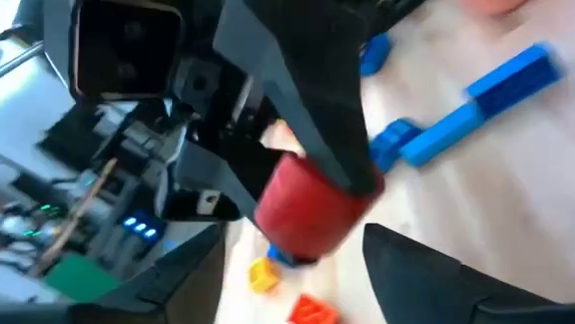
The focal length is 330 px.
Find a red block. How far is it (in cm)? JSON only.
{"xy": [308, 214], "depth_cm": 10.1}
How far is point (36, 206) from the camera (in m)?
3.62
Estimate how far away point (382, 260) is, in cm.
9.2
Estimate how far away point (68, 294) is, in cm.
327.3
